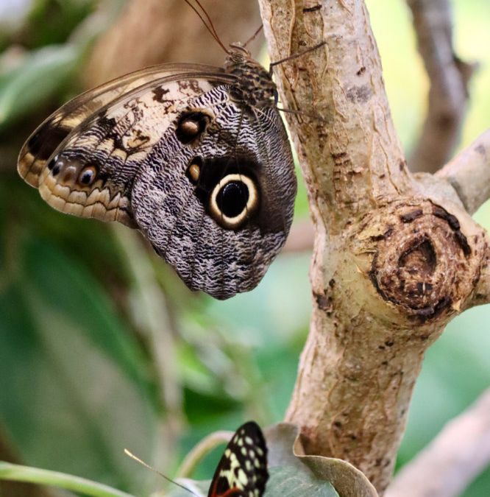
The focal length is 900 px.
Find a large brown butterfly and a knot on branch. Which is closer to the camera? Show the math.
Large brown butterfly: pixel (176, 166), depth ≈ 26.9 cm
Knot on branch: pixel (421, 261), depth ≈ 23.1 cm
Compare the depths: 23.1 < 26.9
Closer to the camera: knot on branch
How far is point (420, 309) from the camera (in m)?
0.228
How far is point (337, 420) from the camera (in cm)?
25.7
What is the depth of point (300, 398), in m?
0.265
